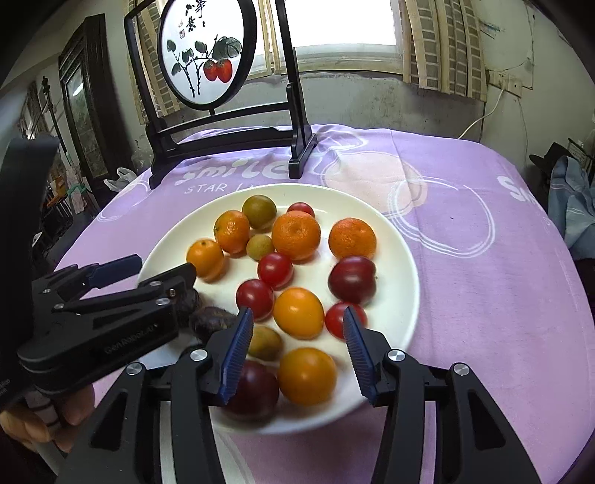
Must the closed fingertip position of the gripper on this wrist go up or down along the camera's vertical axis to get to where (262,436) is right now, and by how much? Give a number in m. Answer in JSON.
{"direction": "down", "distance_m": 0.091}

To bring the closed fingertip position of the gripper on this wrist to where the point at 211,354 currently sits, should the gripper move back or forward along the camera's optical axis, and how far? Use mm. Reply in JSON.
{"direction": "back", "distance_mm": 52}

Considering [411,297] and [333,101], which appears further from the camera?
[333,101]

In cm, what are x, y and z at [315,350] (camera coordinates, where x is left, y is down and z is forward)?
(-1.0, 5.7, 12.7)

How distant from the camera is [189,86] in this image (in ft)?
1.092

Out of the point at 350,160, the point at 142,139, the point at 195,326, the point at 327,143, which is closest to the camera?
the point at 195,326

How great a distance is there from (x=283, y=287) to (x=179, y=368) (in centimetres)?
14.1

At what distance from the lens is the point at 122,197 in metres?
0.409

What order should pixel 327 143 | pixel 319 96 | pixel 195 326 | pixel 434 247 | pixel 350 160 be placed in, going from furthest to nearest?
1. pixel 319 96
2. pixel 327 143
3. pixel 350 160
4. pixel 434 247
5. pixel 195 326

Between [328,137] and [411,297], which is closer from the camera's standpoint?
[411,297]

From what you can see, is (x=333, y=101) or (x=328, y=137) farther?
(x=333, y=101)

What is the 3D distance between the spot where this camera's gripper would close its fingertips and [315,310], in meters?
0.026

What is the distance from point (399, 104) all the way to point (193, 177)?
2.772ft

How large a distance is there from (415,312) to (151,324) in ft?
0.517

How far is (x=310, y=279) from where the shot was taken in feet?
0.673

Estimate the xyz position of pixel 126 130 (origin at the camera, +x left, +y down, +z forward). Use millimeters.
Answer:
(1182, -845, 1069)

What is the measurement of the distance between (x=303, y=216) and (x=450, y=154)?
1.094 feet

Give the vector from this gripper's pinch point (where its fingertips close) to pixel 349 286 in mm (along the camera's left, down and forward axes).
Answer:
(-35, -13, 32)

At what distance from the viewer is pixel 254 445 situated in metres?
0.116

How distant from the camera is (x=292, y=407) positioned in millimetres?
122

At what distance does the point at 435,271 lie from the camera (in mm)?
187

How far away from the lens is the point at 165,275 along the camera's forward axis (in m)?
0.163

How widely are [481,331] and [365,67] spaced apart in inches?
37.71

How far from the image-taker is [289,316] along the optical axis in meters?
0.153

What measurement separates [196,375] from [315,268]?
0.160 m

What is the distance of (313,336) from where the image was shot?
0.502ft

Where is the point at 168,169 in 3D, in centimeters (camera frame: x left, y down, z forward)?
(31.6, -20.3, 46.6)
